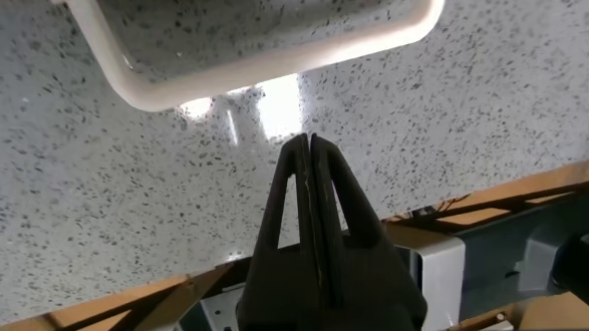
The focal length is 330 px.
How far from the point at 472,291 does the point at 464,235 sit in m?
0.088

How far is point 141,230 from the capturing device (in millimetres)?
210

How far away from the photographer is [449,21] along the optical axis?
0.191m

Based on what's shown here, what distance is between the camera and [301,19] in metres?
0.169

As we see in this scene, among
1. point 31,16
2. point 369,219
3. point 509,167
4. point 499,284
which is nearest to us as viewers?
point 369,219

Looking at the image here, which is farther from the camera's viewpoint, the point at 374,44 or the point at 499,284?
the point at 499,284

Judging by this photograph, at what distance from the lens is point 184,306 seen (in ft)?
1.065

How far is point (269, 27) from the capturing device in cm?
16.7

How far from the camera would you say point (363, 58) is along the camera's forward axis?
18.9 cm

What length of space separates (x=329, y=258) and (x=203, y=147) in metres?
0.137

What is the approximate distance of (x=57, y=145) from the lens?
0.168m

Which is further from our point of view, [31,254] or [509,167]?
[509,167]

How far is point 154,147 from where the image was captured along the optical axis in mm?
183

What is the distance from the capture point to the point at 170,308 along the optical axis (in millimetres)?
324

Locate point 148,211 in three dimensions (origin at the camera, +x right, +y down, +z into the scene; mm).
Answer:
(-94, 29, 204)

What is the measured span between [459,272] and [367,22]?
307 millimetres

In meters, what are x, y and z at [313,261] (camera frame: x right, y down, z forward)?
(0.004, 0.022, 0.075)

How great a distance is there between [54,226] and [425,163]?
25.3 cm

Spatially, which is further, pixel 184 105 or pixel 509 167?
pixel 509 167

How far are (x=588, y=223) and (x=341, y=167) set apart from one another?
41.7 centimetres

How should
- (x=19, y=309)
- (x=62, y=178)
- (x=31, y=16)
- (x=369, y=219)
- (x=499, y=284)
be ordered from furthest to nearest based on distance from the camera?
1. (x=499, y=284)
2. (x=19, y=309)
3. (x=62, y=178)
4. (x=31, y=16)
5. (x=369, y=219)

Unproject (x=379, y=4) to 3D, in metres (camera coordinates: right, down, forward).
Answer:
(0.046, -0.087, 0.175)
